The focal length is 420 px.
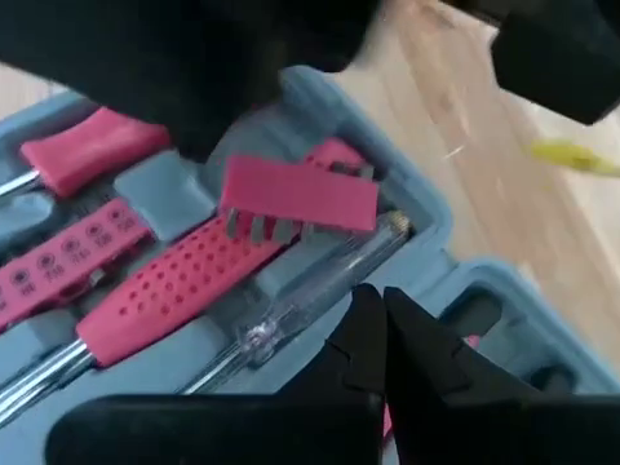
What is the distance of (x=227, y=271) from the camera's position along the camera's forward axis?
0.453 feet

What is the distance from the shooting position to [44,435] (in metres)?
0.12

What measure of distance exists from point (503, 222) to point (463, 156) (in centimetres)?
3.6

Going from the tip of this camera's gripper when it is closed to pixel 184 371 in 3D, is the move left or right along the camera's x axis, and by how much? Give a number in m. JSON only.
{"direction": "left", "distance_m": 0.058}

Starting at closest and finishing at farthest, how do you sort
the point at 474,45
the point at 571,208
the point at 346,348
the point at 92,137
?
the point at 346,348 → the point at 92,137 → the point at 571,208 → the point at 474,45

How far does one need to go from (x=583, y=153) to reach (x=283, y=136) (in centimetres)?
14.9

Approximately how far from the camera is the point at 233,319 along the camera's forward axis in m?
0.14

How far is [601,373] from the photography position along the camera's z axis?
0.458 ft

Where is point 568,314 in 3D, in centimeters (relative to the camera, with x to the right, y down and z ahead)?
(10.8, 3.4, 16.5)

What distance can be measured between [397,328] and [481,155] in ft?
0.45

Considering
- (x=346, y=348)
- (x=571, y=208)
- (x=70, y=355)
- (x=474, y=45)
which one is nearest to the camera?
(x=346, y=348)

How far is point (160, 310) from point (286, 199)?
0.168 feet

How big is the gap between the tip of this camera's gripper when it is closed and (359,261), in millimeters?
39

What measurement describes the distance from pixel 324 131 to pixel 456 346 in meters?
0.12

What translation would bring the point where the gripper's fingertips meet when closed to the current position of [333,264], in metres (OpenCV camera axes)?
(-0.012, -0.009, 0.037)

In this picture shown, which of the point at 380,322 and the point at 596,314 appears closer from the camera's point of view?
the point at 380,322

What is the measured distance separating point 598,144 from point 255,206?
182 mm

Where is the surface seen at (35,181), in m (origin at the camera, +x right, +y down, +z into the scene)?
(-0.091, -0.017, 0.147)

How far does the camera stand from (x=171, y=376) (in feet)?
0.42

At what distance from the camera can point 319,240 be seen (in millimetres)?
147

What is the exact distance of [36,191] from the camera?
14.6 cm

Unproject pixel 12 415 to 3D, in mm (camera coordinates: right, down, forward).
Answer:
(-81, 50, 121)

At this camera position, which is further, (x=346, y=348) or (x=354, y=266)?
(x=354, y=266)

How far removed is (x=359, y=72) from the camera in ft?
0.66

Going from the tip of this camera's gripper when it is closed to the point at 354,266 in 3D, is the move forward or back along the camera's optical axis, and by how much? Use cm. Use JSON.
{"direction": "forward", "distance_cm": 3.7}

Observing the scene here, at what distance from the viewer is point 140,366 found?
128 millimetres
